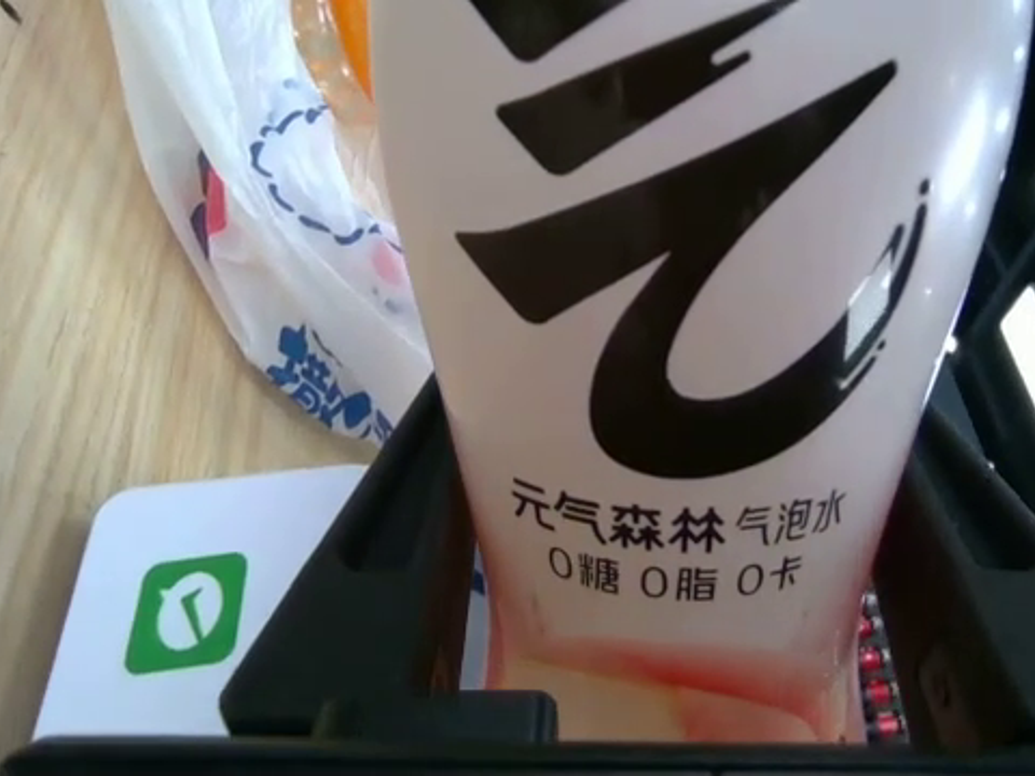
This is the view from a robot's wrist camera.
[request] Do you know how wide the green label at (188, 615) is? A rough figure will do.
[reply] 2 cm, roughly.
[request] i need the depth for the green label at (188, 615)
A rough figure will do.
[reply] About 12 cm.
